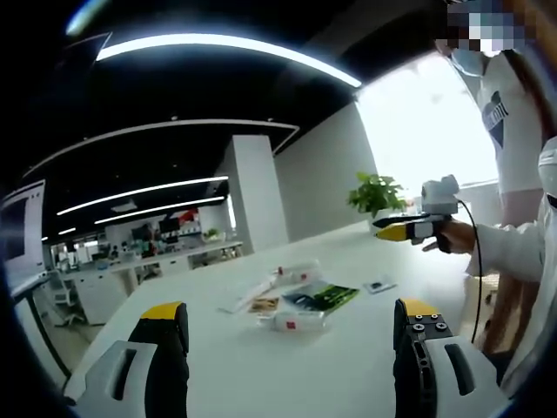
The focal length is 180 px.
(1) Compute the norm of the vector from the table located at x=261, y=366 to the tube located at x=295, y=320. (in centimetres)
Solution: 9.9 centimetres
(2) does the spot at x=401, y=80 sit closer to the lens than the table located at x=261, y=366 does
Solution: no
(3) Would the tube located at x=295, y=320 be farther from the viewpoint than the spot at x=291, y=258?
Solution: no
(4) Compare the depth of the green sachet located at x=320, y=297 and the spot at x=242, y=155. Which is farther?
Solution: the spot at x=242, y=155
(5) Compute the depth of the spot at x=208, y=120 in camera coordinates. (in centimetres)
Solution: 225.6 centimetres
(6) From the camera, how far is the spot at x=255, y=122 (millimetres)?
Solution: 2453 millimetres
